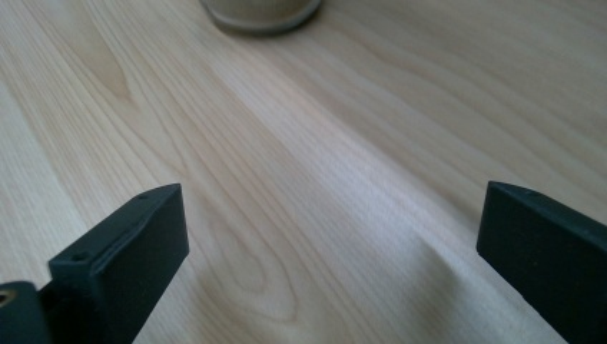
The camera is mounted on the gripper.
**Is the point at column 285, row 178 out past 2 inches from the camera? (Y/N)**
Y.

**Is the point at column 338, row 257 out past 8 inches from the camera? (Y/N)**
N.

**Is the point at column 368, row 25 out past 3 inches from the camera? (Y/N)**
Y.

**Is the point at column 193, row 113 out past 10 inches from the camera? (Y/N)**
N.

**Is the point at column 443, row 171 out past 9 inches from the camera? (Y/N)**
N.

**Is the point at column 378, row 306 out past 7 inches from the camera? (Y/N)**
N.

